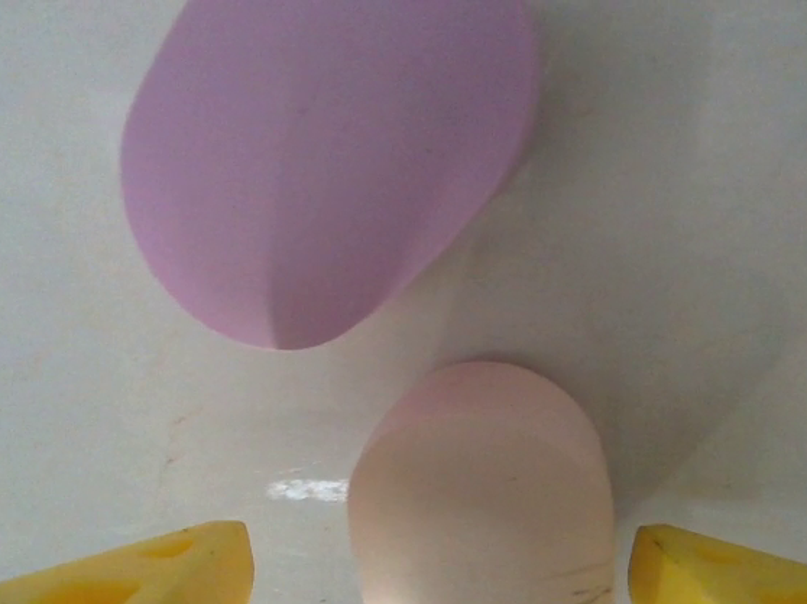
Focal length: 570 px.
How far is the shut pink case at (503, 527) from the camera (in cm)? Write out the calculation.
Real size ≈ 4.0 cm
Opposite edges: (349, 527), (613, 527)
Size in the image = 613 - 349 = 264 px
Distance = focal length · real size / size in the image = 570 · 4.0 / 264 = 8.6 cm
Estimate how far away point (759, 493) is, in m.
0.097
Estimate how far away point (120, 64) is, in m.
0.093
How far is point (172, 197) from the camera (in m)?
0.071
